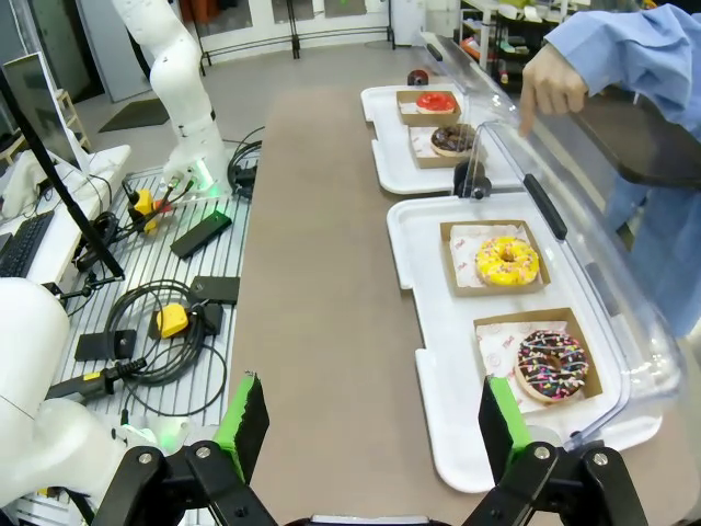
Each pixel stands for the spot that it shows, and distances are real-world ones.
the spot at pixel <313, 187>–the spot at pixel <284, 479> distance: 51.5 centimetres.
camera depth of the spot at pixel <550, 228>: 35.9 centimetres.
the spot at pixel <445, 324> camera range: 51.8 centimetres.
the spot at pixel <137, 256>/the spot at pixel <284, 479> closer to camera: The spot at pixel <284, 479>.
the spot at pixel <266, 41> vs the spot at pixel <579, 418> depth delta: 325.8 centimetres.
spatial distance the spot at pixel <445, 324> to the spot at pixel <266, 41>: 416.7 centimetres.
